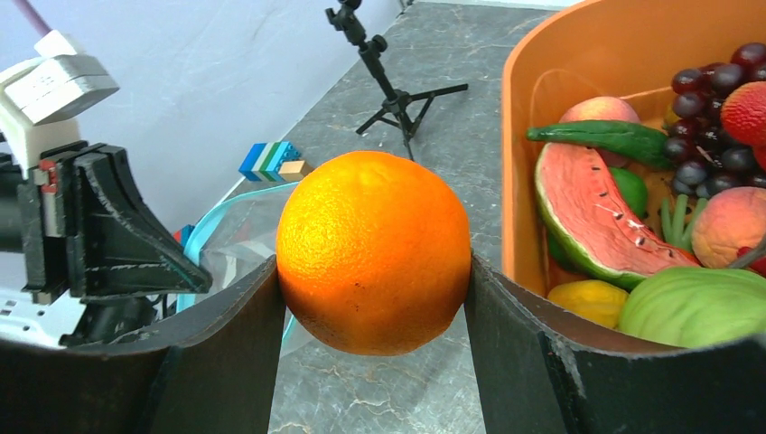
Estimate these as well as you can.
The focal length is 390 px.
> In a top-to-bottom list of what's in the photo, would the green cucumber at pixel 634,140 be placed after the orange at pixel 373,231?
no
> From the camera's spot, on which side of the green bumpy fruit at pixel 695,306 should I tell someone to look for the orange at pixel 373,231, left or right?
left
> Is it wrong to say that the orange at pixel 373,231 sits left of the green bumpy fruit at pixel 695,306 from the camera's point of view?
no
> Subtracting the camera distance of the orange at pixel 373,231 from that of the green bumpy fruit at pixel 695,306, is the result negative or positive?
positive
> In a vertically flipped version of this photo, is the green cucumber on the left or right?
right
> If this were one lens of a stereo pair, which would show the larger disparity between left and right images: the green bumpy fruit at pixel 695,306 or the green cucumber?
the green bumpy fruit
